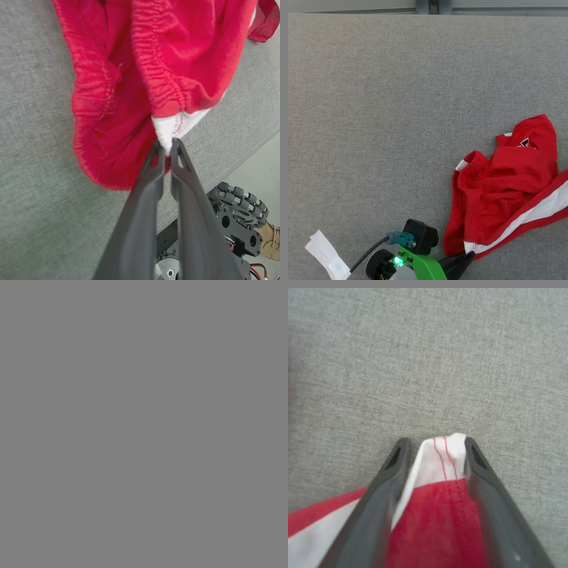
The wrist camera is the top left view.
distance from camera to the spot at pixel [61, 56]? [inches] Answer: 4
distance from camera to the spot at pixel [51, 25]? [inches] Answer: 4
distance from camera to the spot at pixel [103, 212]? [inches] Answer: 5
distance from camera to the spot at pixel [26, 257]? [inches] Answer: 4
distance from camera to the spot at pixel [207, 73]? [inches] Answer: 4
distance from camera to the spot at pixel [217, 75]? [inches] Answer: 4
